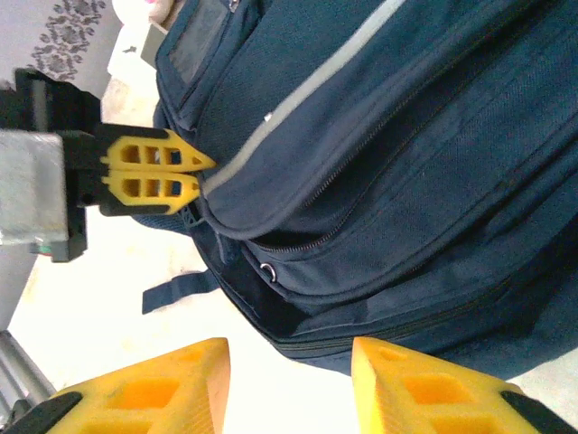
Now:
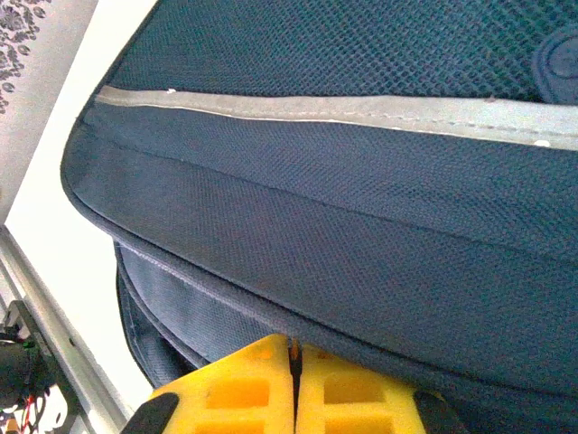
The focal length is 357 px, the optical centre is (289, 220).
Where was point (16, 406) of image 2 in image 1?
out of view
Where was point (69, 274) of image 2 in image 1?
[70, 367]
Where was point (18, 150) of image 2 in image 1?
[19, 260]
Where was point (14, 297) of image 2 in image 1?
[18, 396]
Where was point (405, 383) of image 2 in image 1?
on the gripper
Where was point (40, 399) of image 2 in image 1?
out of view
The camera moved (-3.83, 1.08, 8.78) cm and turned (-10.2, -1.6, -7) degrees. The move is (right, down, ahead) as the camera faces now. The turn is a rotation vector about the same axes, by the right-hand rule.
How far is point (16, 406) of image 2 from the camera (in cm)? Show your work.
Match in image 1: out of view, so can't triangulate
Depth by eye ~ 35.4 cm
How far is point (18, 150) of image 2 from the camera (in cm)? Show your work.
Match in image 1: (19, 260)
Lens distortion: small
With the camera's turn undone = (19, 260) rotated by (10.2, 1.6, 7) degrees = (34, 164)
Shift in x = 34 - 18 = 16 px
Pixels from centre = 34 - 289 = -255 px
Depth = (focal length * move right - pixels from centre * move ahead) / shift = (357 * (-3.83) - (-255) * 8.78) / 16 = (-1367.31 - (-2238.9)) / 16 = 871.59 / 16 = 54.5 cm
